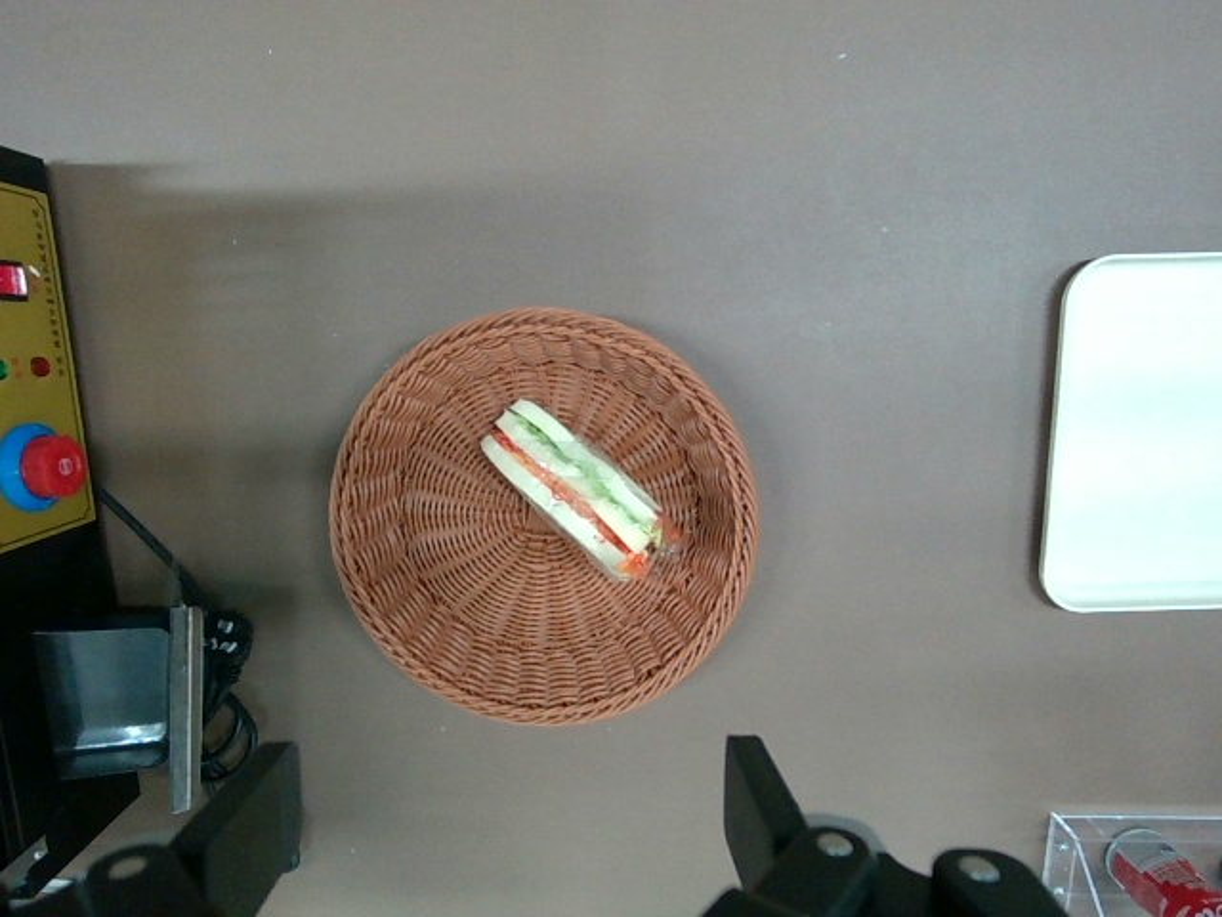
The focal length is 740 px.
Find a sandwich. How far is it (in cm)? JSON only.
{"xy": [585, 488], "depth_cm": 45.5}
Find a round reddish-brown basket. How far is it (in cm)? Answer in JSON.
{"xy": [440, 574], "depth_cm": 55.4}
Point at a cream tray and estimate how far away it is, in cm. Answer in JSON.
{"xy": [1138, 432], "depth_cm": 54.6}
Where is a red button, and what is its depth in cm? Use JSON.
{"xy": [39, 465], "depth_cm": 47.0}
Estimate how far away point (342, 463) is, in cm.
49.7
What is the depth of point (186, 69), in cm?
50.4
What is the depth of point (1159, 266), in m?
0.53
